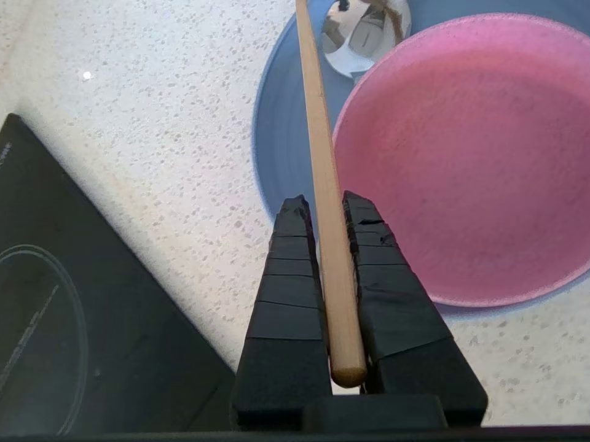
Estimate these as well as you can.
The silver spoon at column 365, row 34 lies at roughly 21.4cm from the camera.
The distance from the camera to the spot at column 247, row 156 is 27.3cm.
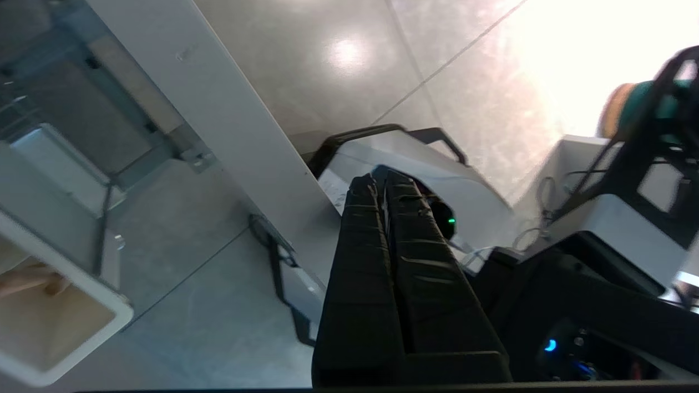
The spot at column 275, row 85 lies at roughly 86.8cm from the camera.
The distance from the camera to the spot at column 649, row 217 is 41.0cm.
